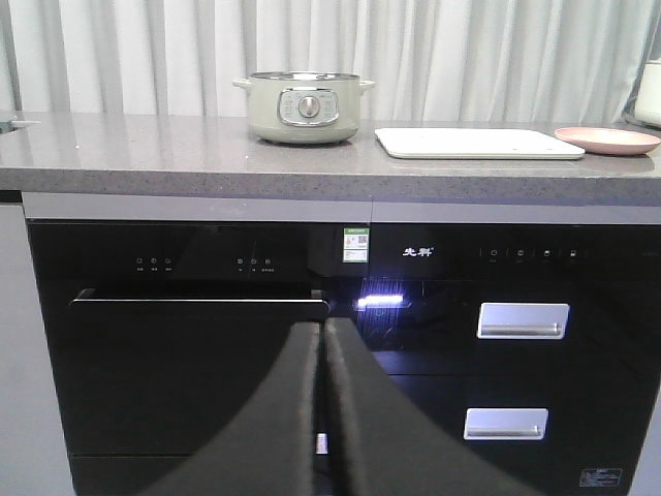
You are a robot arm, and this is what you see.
The real-world distance between point (x=297, y=186) and point (x=39, y=211) is approximately 43 cm.
Point (x=39, y=211) lies at roughly 86 cm from the camera.
Going straight from point (x=293, y=234) to point (x=52, y=345) covers 49 cm.
